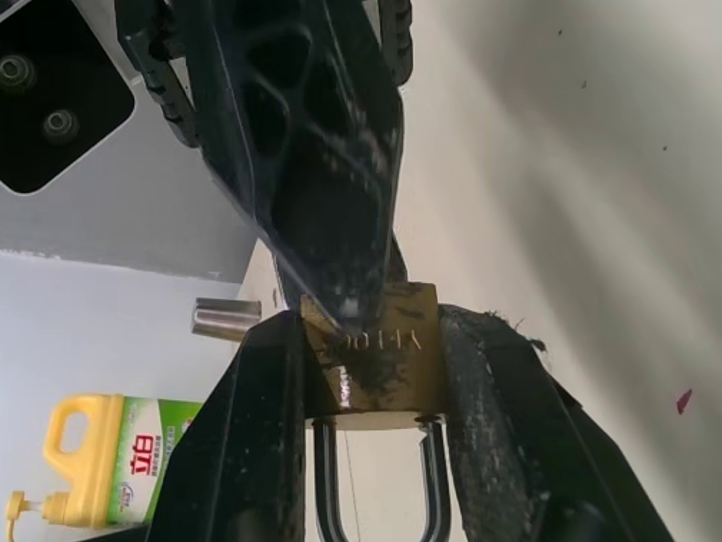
Input: Camera-wise, the brass padlock @ x=376, y=359 or the surface at x=107, y=13, which is closer?
Output: Looking at the brass padlock @ x=376, y=359 and the surface at x=107, y=13, what sits nearer the lens is the brass padlock @ x=376, y=359.
Input: Please tell me whether the surface at x=588, y=438 or the surface at x=408, y=295 is farther from the camera.
Output: Ranking the surface at x=588, y=438 and the surface at x=408, y=295 by depth, the farther comes out as the surface at x=408, y=295.
Input: What is the direct line distance between the surface at x=648, y=3 and the brass padlock @ x=376, y=359? (in mm)
Output: distance from the surface at x=648, y=3 to the brass padlock @ x=376, y=359 is roughly 151 millimetres
Input: How far from the surface at x=671, y=311 is the surface at x=714, y=534? (in mm)
Output: The surface at x=671, y=311 lies at a distance from the surface at x=714, y=534 of about 54 millimetres.
Input: Tell me the distance between the camera and the surface at x=714, y=534. (in mm)
Output: The surface at x=714, y=534 sits 135 millimetres from the camera.
Input: which of the surface at x=648, y=3 and the surface at x=175, y=468 does the camera see from farther away
Output: Looking at the surface at x=648, y=3 and the surface at x=175, y=468, the one further back is the surface at x=648, y=3.
